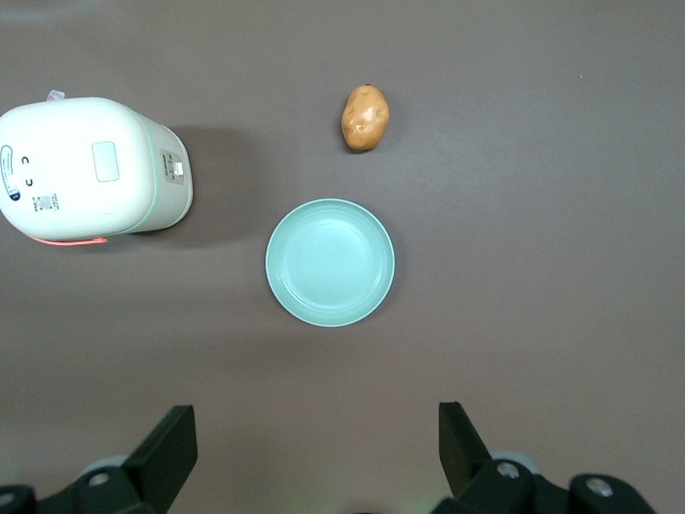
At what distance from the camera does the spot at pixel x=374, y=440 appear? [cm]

68.2 cm

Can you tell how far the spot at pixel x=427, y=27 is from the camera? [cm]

61.7 cm

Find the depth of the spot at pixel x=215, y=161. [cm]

64.4 cm

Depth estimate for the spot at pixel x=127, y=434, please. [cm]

69.0 cm

